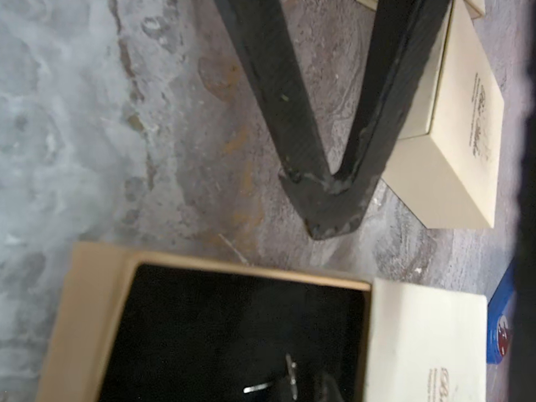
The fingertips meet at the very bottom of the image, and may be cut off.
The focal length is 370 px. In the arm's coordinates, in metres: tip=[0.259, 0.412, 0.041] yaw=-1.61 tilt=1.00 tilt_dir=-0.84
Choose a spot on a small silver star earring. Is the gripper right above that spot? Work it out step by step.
Small silver star earring: at (290, 374)
Going straight down, the gripper lands at: (302, 397)
Error right in the image ≈ -0.006 m
Error up in the image ≈ 0.007 m
Image right, in the arm's axes = (cos(yaw), sin(yaw)) = (cos(-1.61), sin(-1.61)) = (-0.039, -0.999)
Image up, in the arm's axes = (-sin(yaw), cos(yaw)) = (0.999, -0.039)
Move = error right × image right + error up × image up = -0.006 × (-0.039, -0.999) + 0.007 × (0.999, -0.039) = (0.007, 0.006) m
Goal = tip + move = (0.259, 0.412) + (0.007, 0.006) = (0.266, 0.418) m
Length of the move = √(0.007² + 0.006²) = 0.009 m
Lined up (within 0.02 m)? 0.009 < 0.02, so yes
